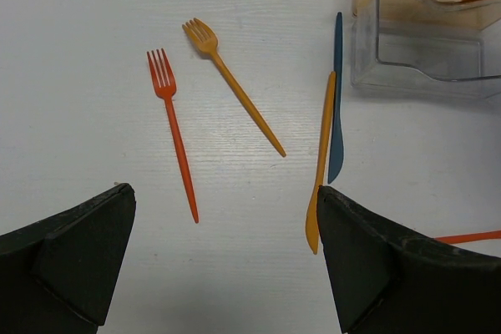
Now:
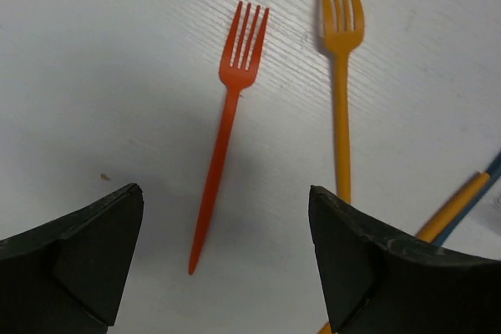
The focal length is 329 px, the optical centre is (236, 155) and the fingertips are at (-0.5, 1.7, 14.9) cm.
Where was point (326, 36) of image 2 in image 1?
[200, 48]
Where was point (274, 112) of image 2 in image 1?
[195, 99]
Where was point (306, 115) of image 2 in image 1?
[214, 93]
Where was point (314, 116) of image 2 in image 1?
[218, 91]
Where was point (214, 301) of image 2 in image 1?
[222, 235]
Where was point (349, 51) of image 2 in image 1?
[215, 49]
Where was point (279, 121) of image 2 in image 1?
[201, 103]
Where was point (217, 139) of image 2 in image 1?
[171, 130]
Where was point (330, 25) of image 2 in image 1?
[198, 42]
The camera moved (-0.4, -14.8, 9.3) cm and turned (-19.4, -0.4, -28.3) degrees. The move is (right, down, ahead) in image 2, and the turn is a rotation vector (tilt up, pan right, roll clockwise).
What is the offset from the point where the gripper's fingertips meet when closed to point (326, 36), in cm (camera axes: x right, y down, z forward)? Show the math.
In image 1: (200, 48)
Lens distortion: small
With the camera's turn undone = (200, 48) rotated by (19.4, 0.4, 28.3) degrees = (292, -97)
Shift in y = -97 − 36 = -133 px
Pixels from centre = -97 − 155 = -252 px
Depth = (focal length × move down − pixels from centre × move ahead) / shift = (329 × (-14.8) − (-252) × 9.3) / (-133) = (-4869.2 − (-2343.6)) / (-133) = -2525.6 / (-133) = 19.0 cm
Right of the camera ≈ 5.3 cm
Down from the camera ≈ -7.0 cm
Offset = (right, down, depth) − fingertips = (5.3, -7.0, 19.0) − (-0.5, 1.7, 14.9) = (5.8, -8.7, 4.1) cm
Would closing now pinch that exact spot? no
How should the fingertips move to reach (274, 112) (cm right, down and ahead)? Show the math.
In image 1: (195, 99)
Lens distortion: small
With the camera's turn undone = (195, 99) rotated by (19.4, 0.4, 28.3) degrees = (257, -38)
Shift in y = -38 − 112 = -150 px
Pixels from centre = -38 − 155 = -193 px
Depth = (focal length × move down − pixels from centre × move ahead) / shift = (329 × (-14.8) − (-193) × 9.3) / (-150) = (-4869.2 − (-1794.9)) / (-150) = -3074.3 / (-150) = 20.5 cm
Right of the camera = (x − centre x) × depth / focal length = (274 − 236) × 20.5 / 329 = 2.4 cm
Down from the camera = (y − centre y) × depth / focal length = (112 − 155) × 20.5 / 329 = -2.7 cm
Offset = (right, down, depth) − fingertips = (2.4, -2.7, 20.5) − (-0.5, 1.7, 14.9) = (2.9, -4.4, 5.6) cm
Would closing now pinch that exact spot? no
